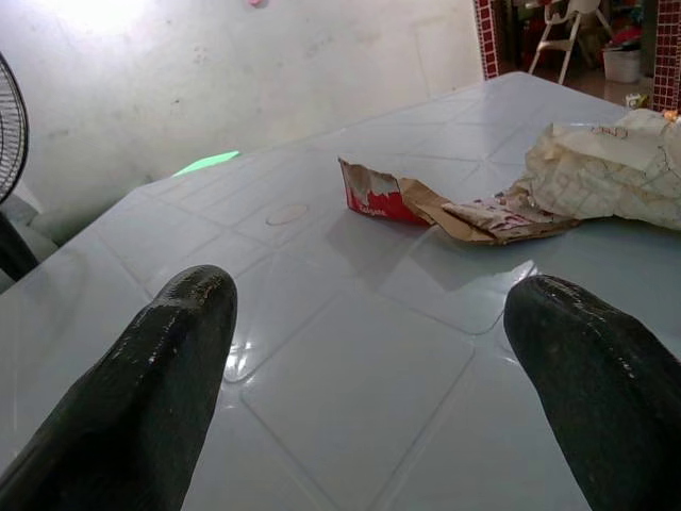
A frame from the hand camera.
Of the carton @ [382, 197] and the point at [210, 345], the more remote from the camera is the carton @ [382, 197].
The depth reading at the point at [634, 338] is 7 cm.
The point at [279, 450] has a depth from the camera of 20 cm.
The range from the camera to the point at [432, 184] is 43 cm.
